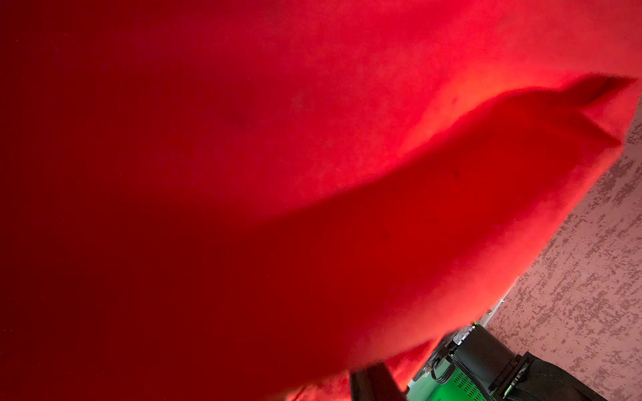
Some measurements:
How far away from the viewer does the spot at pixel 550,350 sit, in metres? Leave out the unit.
0.505
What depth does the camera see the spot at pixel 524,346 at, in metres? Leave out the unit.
0.546
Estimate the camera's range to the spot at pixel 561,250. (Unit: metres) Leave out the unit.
0.465
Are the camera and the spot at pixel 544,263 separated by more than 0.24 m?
yes
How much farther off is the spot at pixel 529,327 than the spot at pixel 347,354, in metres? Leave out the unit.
0.457
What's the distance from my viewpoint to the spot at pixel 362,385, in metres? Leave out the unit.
0.064
